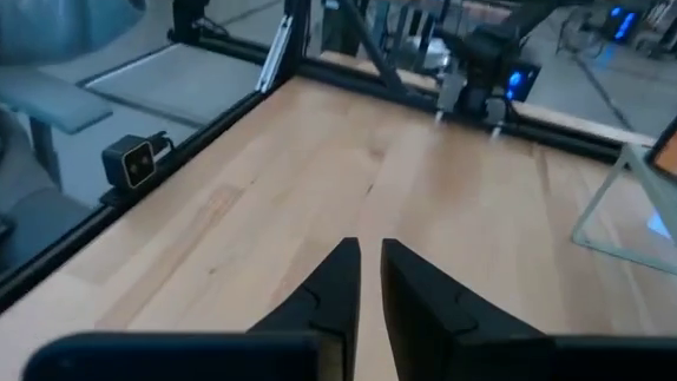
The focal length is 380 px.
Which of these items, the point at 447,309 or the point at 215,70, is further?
the point at 215,70

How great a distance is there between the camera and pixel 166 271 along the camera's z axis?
356mm

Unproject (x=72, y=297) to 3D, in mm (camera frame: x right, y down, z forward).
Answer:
(-225, 91, 321)

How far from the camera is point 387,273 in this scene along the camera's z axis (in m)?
0.096

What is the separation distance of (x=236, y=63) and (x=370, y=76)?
0.271 metres

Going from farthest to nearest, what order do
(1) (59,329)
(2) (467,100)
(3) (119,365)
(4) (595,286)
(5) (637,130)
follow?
(5) (637,130), (2) (467,100), (4) (595,286), (1) (59,329), (3) (119,365)

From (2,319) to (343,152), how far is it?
0.416m

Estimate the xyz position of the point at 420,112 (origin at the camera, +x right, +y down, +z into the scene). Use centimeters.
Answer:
(15.4, -14.7, 72.3)

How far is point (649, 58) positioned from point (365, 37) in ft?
18.087

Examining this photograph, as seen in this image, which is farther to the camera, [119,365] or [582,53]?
[582,53]

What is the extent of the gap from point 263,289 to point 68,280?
169 mm

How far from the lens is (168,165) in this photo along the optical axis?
0.471 m

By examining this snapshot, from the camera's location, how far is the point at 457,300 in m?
0.070

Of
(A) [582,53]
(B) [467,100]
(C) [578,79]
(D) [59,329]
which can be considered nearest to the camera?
(D) [59,329]

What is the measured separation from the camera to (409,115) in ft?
2.318

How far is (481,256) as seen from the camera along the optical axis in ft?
1.449

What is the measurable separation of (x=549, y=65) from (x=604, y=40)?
1220mm

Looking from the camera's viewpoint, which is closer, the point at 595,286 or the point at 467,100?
the point at 595,286

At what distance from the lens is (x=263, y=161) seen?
52.2 cm

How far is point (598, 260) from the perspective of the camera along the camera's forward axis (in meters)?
0.470

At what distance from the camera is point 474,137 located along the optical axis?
2.227ft

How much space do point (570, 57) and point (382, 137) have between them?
4525 millimetres

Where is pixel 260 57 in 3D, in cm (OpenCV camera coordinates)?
(-15.9, -26.9, 77.4)
